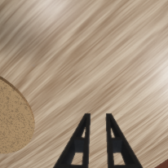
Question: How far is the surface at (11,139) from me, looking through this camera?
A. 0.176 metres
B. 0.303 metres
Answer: A

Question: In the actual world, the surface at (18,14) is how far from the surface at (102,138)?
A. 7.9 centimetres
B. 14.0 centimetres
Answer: B

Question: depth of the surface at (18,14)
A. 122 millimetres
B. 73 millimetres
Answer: A

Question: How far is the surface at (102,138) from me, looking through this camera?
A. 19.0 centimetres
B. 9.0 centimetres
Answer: A

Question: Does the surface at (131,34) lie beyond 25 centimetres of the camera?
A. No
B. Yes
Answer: A

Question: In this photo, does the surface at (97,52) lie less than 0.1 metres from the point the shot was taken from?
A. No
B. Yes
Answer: A

